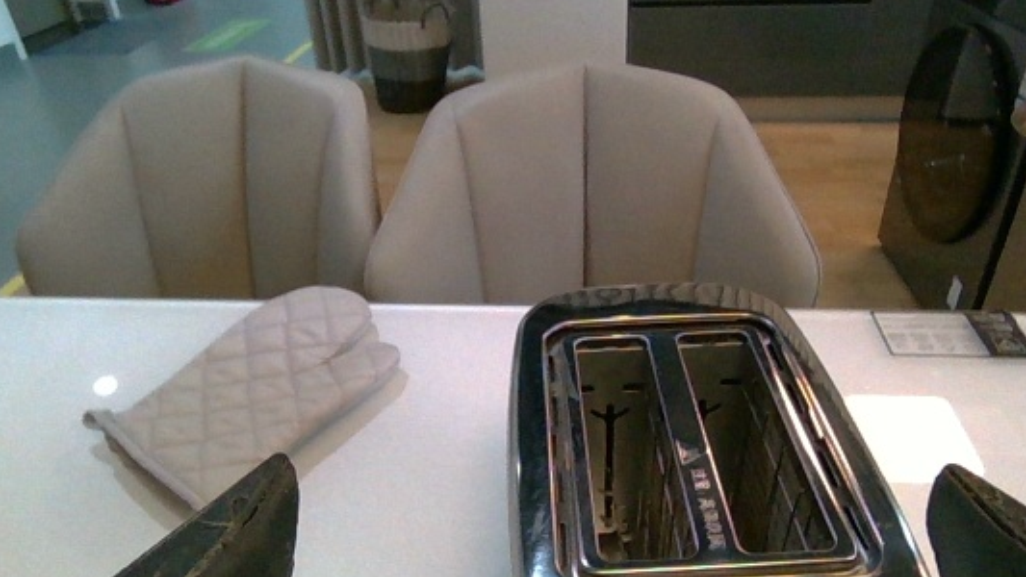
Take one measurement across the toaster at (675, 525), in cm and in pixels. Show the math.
Real size ≈ 15.5 cm
Edge pixels: (511, 525), (909, 525)
Size in pixels = 909 - 511 = 398 px
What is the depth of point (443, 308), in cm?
79.5
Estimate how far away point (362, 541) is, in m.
0.54
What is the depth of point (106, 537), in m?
0.54
